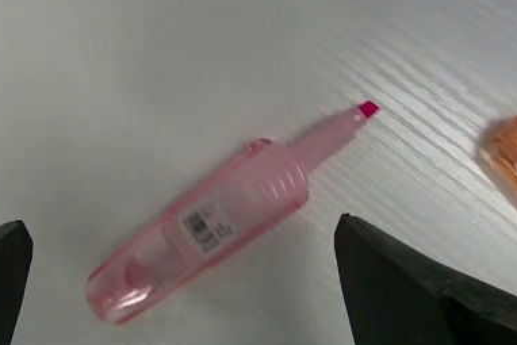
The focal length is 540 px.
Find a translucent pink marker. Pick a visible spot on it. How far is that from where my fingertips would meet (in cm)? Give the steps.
Where the fingertips would meet: pixel (181, 231), depth ≈ 14.9 cm
Translucent pink marker: pixel (261, 184), depth ≈ 18.7 cm
Ahead = object depth - fingertip depth = 18.7 - 14.9 = 3.8 cm
Right of the fingertips ≈ 2.7 cm
Down from the fingertips ≈ -1.1 cm
Distance = √(ahead² + right² + down²) = √(3.8² + 2.7² + (-1.1)²) = 4.8 cm
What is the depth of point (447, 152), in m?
0.18
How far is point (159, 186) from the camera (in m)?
0.19
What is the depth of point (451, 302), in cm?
8.7
